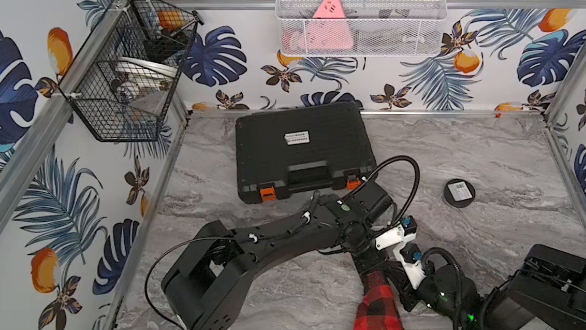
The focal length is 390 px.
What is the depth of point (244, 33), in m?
1.058
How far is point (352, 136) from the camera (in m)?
1.090
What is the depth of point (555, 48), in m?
1.089
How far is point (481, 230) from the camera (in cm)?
98.7
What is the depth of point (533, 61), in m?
1.126
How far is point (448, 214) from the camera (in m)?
1.017
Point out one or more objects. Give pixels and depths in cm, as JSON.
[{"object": "small round black tin", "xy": [459, 193], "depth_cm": 103.2}, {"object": "black wire basket", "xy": [119, 86], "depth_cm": 85.1}, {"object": "pink triangle item", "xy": [329, 25], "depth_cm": 93.9}, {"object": "black plastic tool case", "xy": [281, 154], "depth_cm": 107.3}]
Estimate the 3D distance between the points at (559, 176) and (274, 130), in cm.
82.2
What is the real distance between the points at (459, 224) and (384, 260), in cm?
33.1
